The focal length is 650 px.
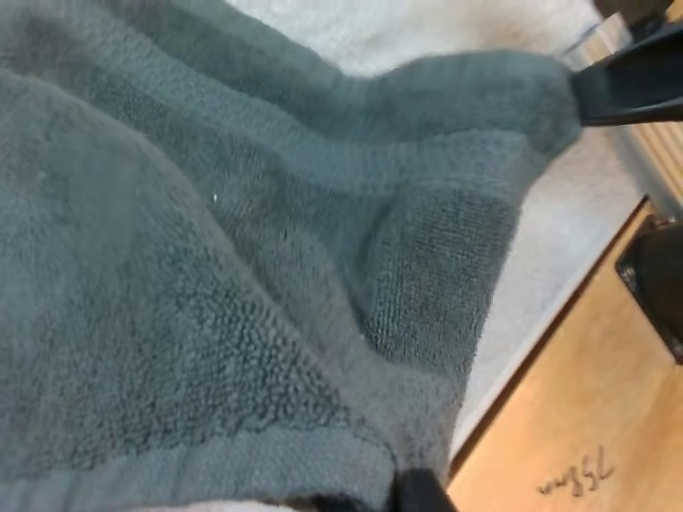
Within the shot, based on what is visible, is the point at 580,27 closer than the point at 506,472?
No

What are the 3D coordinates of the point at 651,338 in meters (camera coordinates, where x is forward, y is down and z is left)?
(0.416, 0.046, -0.189)

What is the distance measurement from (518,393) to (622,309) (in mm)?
110

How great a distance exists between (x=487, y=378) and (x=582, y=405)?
71 mm

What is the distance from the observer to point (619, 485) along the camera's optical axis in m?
0.370

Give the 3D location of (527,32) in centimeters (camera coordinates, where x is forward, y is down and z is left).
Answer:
(41.8, -14.9, -11.1)

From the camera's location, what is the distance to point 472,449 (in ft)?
1.047

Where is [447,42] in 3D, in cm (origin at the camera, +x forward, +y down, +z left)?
(37.6, -12.9, -5.4)

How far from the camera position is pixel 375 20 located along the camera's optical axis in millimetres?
347

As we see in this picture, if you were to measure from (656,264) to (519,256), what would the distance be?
0.103m

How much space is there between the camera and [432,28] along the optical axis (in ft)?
1.216

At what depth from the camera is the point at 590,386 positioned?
14.76 inches

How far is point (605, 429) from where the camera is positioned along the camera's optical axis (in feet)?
1.227

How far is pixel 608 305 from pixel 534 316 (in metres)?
0.066

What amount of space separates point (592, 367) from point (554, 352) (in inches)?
1.27

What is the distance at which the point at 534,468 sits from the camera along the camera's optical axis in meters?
0.337

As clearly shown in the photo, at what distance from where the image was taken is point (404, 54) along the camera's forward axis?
1.163 feet

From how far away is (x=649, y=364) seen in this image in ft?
1.344

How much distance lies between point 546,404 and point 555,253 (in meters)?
0.090
